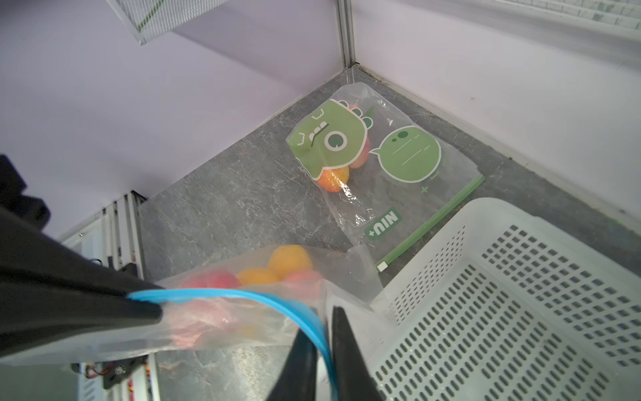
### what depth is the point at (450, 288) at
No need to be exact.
0.34 metres.

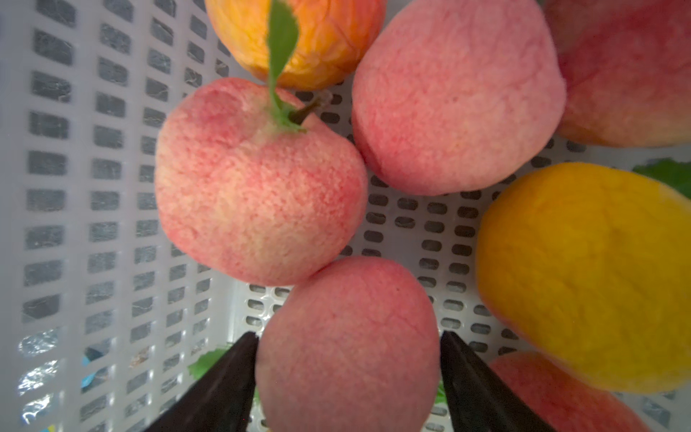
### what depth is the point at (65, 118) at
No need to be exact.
0.07 metres.

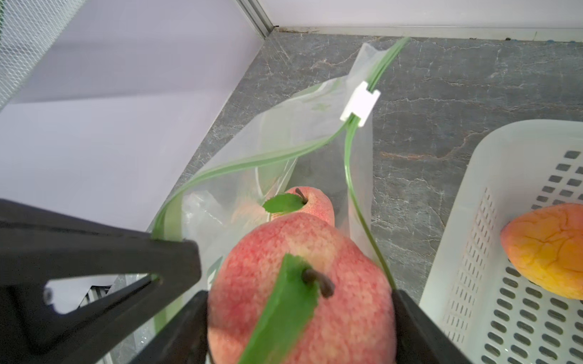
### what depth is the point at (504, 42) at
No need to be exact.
0.29 metres.

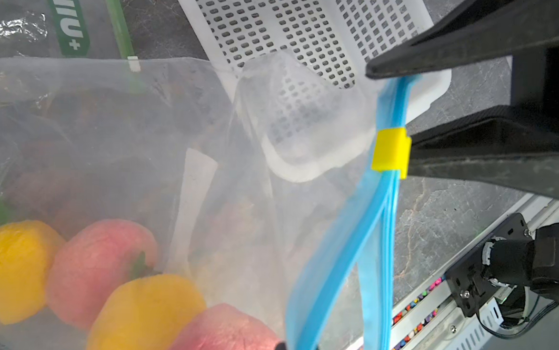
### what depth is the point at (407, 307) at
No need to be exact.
0.43 metres.

